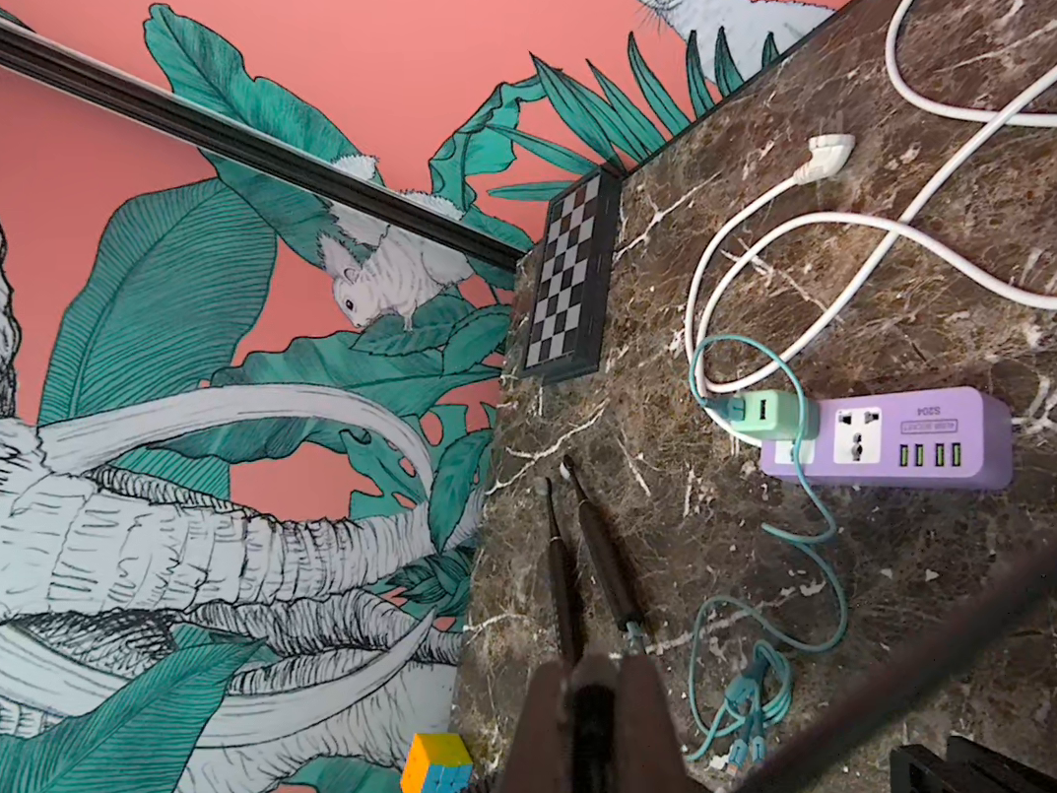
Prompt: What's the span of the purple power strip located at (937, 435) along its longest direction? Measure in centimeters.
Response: 11.5

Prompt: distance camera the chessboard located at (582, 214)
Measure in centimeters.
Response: 84.0

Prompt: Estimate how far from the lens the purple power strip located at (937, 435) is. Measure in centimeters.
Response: 38.6

